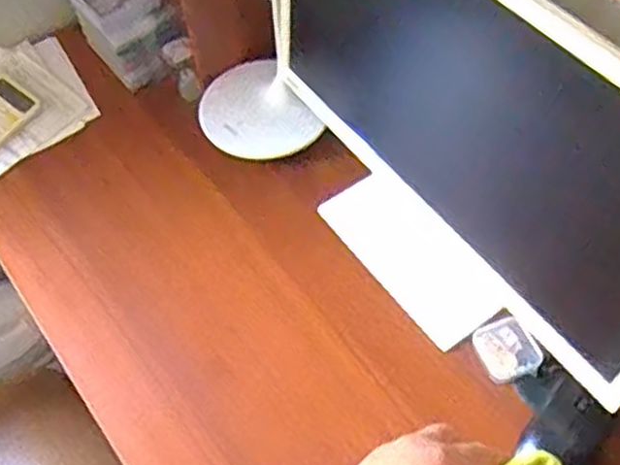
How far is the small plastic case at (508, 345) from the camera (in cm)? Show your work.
Edges: (490, 322), (524, 377)
True size ≈ 6.5 cm
Apparent size = √((524 − 490)² + (377 − 322)²) = 65 px
Focal length ≈ 740 px
Distance = focal length × true size / apparent size = 740 × 6.5 / 65 = 74.0 cm
